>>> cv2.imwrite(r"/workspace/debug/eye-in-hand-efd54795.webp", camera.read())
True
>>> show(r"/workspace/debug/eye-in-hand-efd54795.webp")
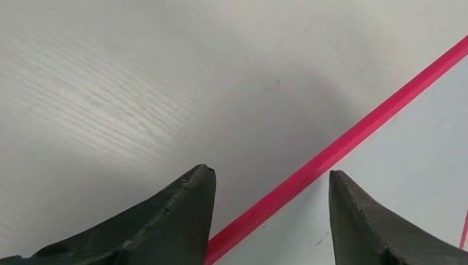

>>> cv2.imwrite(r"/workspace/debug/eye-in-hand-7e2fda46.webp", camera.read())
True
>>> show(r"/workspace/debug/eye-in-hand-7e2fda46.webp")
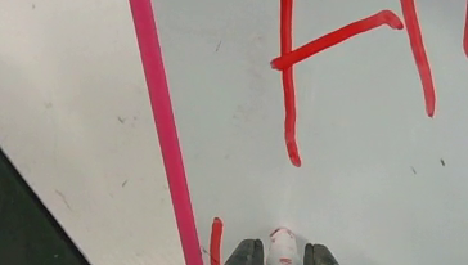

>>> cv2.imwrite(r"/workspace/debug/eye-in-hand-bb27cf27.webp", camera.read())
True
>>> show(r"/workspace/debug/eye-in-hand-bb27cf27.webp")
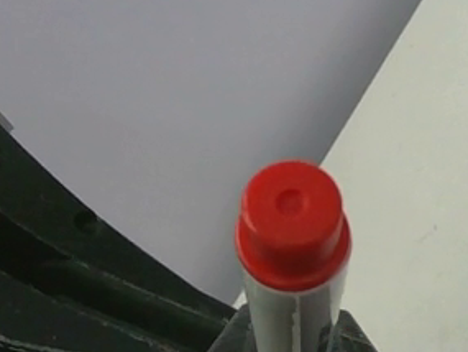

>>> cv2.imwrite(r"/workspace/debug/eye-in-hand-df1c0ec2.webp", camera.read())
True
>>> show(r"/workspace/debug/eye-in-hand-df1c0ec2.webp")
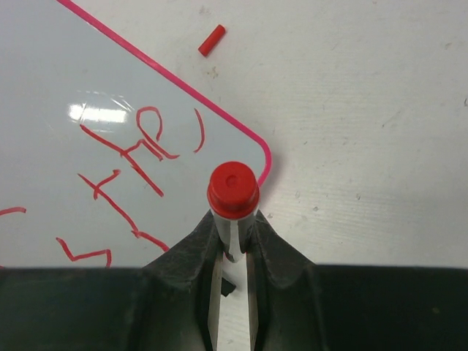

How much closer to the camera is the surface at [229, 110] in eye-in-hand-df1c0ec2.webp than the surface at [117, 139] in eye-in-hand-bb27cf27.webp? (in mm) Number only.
371
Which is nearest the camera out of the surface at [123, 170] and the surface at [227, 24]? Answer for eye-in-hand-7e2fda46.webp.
surface at [227, 24]
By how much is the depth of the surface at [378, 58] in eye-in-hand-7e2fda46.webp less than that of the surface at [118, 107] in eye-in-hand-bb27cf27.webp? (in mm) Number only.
562
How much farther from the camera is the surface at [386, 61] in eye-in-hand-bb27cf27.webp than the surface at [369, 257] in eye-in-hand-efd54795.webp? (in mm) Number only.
720
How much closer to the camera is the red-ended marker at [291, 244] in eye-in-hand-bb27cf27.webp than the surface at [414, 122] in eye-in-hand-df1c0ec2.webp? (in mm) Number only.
190
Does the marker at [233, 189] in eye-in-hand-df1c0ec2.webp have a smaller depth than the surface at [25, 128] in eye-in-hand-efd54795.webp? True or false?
True
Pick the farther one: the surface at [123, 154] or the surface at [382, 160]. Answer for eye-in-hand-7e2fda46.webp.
surface at [123, 154]
